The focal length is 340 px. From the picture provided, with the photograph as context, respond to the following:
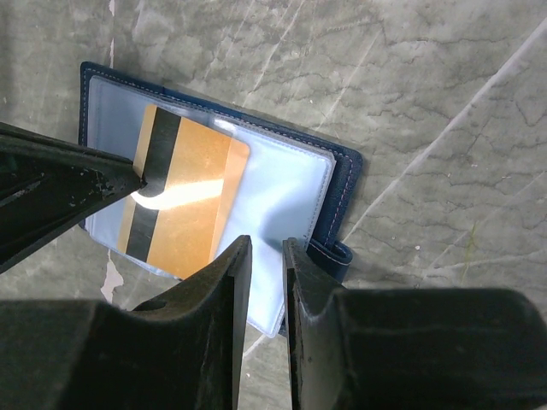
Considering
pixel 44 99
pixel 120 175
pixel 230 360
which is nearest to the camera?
pixel 230 360

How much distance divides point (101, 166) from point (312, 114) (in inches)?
3.87

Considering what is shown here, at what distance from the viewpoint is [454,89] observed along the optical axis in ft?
0.395

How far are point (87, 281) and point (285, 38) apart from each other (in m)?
0.211

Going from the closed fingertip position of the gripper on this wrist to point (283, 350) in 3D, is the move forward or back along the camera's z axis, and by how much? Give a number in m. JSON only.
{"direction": "forward", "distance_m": 0.035}

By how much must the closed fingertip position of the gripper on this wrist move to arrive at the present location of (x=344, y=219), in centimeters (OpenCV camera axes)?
(3.2, -0.9, 0.1)

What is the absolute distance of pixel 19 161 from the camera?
0.432 ft

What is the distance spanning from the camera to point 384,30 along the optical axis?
12.4 cm

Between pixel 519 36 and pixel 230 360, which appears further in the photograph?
pixel 519 36

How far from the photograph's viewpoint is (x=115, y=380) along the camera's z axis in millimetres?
36

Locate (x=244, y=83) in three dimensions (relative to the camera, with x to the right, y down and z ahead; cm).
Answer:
(-1.6, -5.4, 15.1)

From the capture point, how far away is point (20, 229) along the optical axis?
0.458ft

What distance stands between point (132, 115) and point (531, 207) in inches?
7.14

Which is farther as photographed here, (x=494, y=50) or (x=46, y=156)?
(x=46, y=156)

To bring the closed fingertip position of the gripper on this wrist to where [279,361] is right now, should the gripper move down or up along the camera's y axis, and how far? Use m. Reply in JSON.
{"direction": "down", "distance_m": 0.073}

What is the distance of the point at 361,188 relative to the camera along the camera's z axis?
0.143m

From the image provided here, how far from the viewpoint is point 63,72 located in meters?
0.191

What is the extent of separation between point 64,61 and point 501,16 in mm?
212

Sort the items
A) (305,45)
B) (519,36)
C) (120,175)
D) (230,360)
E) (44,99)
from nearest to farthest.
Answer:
(230,360) < (519,36) < (305,45) < (120,175) < (44,99)

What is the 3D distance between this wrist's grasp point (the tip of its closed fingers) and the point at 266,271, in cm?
2.1

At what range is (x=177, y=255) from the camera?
179 millimetres

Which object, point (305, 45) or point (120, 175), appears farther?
point (120, 175)

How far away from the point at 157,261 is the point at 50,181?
6.7 centimetres

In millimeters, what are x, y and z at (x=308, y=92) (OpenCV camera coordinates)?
(12, -46, 141)

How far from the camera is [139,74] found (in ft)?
0.562

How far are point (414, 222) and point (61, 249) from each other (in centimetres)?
23.6

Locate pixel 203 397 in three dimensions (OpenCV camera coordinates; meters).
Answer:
(-0.016, 0.040, 0.069)
